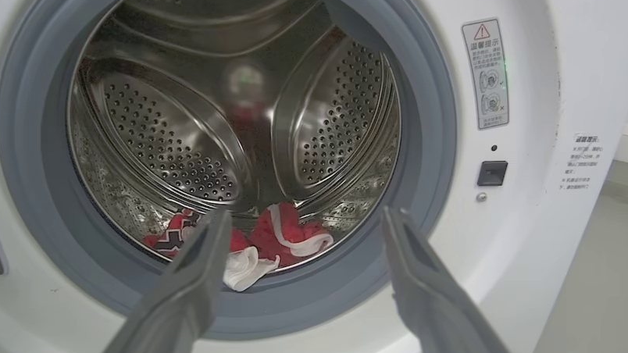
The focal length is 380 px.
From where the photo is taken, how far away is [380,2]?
0.26 meters

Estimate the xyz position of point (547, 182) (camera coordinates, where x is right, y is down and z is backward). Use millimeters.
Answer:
(194, 5, -315)

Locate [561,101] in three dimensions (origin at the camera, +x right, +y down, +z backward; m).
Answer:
(0.185, -0.056, -0.287)

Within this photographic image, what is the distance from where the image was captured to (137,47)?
61.6cm

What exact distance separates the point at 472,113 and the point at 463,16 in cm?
7.3

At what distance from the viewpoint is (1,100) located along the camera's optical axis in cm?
25.4

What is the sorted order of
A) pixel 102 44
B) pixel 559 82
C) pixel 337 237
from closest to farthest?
1. pixel 559 82
2. pixel 337 237
3. pixel 102 44

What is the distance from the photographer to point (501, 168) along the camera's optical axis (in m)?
0.33

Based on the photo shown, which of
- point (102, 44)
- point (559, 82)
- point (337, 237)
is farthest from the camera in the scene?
point (102, 44)

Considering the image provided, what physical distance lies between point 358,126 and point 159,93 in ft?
1.15

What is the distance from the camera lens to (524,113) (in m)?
0.31

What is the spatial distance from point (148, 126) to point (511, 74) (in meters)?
0.58

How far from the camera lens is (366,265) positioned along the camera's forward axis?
0.36m

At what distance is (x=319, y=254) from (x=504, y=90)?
25.2 centimetres

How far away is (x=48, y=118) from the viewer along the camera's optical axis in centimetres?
27.6

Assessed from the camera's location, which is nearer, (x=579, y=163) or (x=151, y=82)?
(x=579, y=163)

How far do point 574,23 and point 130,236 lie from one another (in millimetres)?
436

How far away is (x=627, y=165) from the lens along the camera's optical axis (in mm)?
1507

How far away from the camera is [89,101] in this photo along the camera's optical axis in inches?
24.67

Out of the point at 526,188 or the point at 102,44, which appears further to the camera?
the point at 102,44

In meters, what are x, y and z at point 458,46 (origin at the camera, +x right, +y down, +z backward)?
(0.104, -0.094, -0.280)

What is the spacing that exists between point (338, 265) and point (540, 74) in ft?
0.82

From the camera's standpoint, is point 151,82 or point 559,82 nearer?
point 559,82
